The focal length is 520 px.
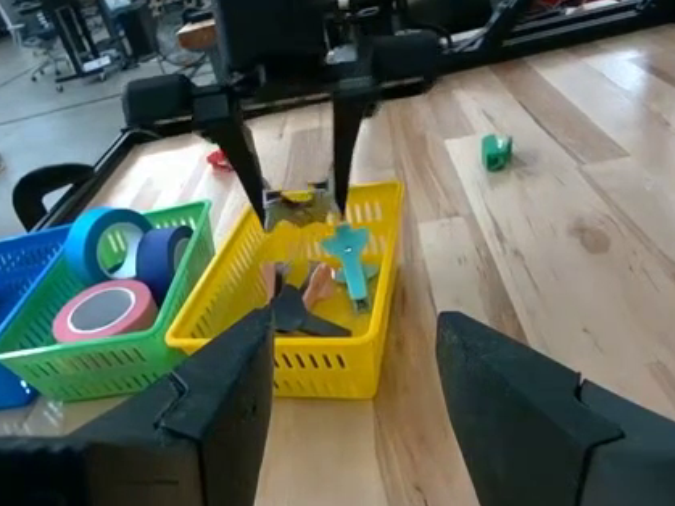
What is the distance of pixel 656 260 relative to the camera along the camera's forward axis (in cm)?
32.6

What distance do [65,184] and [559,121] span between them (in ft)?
1.823

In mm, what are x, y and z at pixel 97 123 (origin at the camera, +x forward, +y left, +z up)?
(3696, 1749, 944)

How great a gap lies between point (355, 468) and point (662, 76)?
1.705 ft

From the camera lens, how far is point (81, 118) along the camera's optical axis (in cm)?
385.6

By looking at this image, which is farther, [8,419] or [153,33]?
[153,33]

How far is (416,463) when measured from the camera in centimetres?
24.8

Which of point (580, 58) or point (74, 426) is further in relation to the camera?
point (580, 58)

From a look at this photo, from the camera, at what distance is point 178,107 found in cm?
29.7

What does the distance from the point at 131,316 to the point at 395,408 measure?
16.5 cm

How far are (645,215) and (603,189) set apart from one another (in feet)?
0.144

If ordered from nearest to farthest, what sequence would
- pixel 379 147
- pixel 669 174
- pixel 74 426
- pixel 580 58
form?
pixel 74 426 < pixel 669 174 < pixel 379 147 < pixel 580 58

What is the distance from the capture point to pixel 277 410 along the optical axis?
292mm

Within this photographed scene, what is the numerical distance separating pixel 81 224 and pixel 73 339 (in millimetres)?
92

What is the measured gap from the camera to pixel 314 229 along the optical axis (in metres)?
0.390

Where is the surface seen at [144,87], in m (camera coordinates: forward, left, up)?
(0.296, 0.113, 0.096)

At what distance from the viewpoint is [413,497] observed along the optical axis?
0.234 metres

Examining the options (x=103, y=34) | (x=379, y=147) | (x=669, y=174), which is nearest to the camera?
(x=669, y=174)

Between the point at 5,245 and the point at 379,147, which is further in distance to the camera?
the point at 379,147

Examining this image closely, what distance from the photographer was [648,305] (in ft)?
0.979

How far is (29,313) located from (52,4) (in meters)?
4.652

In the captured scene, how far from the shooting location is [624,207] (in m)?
0.378

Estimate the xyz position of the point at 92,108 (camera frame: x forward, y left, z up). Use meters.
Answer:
(3.970, 1.919, 1.128)
